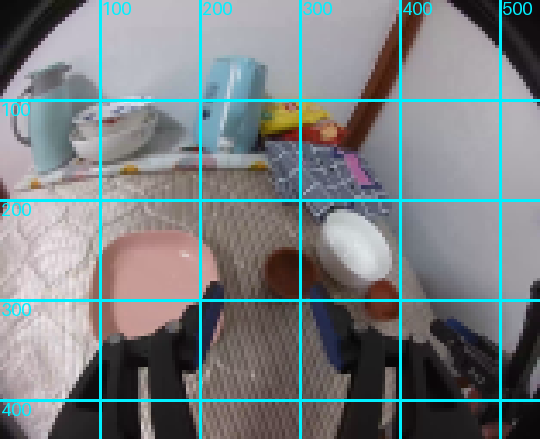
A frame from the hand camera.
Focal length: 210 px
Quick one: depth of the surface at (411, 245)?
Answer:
I'd say 0.480 metres.
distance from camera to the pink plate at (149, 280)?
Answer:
0.205 metres from the camera.
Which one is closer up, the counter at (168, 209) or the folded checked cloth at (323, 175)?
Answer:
The counter sits closer.
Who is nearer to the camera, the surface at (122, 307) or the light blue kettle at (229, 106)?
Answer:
The surface at (122, 307) is nearer.
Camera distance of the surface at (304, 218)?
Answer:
Roughly 0.357 metres.
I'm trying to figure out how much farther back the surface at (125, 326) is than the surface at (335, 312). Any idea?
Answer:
0.080 metres farther.
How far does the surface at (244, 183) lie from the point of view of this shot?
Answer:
I'd say 0.372 metres.
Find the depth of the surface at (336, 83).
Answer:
Estimated at 0.465 metres.
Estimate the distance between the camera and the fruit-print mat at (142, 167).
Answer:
Roughly 0.303 metres from the viewpoint.
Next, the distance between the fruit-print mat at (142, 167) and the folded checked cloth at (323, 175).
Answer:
Roughly 0.343 metres in a straight line.
